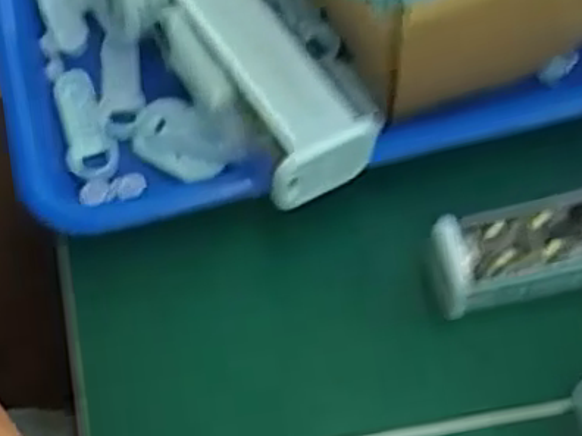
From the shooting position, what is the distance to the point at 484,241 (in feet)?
1.102

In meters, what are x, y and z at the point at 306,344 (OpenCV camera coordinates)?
(0.005, 0.054, 0.388)

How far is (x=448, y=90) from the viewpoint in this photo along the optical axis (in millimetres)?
385

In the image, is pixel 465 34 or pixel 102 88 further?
pixel 102 88

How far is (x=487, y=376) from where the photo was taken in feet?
1.238

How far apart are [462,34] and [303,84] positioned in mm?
61

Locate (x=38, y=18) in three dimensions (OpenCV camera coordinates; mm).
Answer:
(-114, -90, 407)

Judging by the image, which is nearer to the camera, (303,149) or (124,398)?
(303,149)

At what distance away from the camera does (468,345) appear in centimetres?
38.0

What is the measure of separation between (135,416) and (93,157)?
0.364 ft

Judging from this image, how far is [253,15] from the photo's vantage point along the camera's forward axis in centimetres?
35.1

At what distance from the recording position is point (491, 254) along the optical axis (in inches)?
13.16

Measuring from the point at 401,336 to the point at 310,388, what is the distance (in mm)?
44

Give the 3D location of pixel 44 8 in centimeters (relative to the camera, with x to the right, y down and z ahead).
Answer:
(-11.1, -9.4, 40.8)

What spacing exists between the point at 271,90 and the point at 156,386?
0.451 feet

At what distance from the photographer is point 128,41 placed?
0.388 meters

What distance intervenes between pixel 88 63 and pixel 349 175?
133 millimetres

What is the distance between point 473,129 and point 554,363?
9.9 centimetres

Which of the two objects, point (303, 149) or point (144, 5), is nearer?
point (303, 149)

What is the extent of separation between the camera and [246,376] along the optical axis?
0.388 meters

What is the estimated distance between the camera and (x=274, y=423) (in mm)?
386
